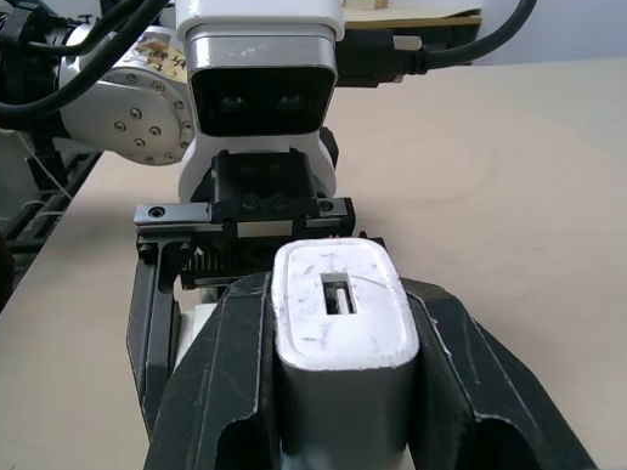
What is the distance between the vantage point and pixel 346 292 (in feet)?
0.27

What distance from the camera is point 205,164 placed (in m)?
0.17

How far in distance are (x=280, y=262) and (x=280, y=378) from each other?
0.02 meters

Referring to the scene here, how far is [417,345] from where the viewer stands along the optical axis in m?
0.07

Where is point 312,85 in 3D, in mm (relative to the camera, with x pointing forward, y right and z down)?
(143, 0, -44)

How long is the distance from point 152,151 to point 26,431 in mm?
139

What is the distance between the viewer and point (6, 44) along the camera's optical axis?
0.21 metres

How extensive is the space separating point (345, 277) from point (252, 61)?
0.08m

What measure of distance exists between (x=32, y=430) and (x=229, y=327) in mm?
132

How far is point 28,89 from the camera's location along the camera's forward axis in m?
0.22

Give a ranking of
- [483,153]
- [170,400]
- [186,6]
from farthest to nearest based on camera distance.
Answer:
[483,153] → [186,6] → [170,400]

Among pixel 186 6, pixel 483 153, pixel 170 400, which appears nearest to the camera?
pixel 170 400

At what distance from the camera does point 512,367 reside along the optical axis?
65mm

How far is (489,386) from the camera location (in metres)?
0.06

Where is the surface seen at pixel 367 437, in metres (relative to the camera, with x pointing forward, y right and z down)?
(0.072, 0.008, 0.031)

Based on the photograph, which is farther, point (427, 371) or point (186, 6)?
point (186, 6)

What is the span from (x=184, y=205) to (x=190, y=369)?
0.11 meters

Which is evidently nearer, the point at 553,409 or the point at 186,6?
the point at 553,409

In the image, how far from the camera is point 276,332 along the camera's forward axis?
0.07 metres

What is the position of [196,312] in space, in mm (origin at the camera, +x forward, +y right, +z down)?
(146, -36, 24)

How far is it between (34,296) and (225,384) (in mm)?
218

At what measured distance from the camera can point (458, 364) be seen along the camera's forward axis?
6.5 cm

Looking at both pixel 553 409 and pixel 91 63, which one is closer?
pixel 553 409
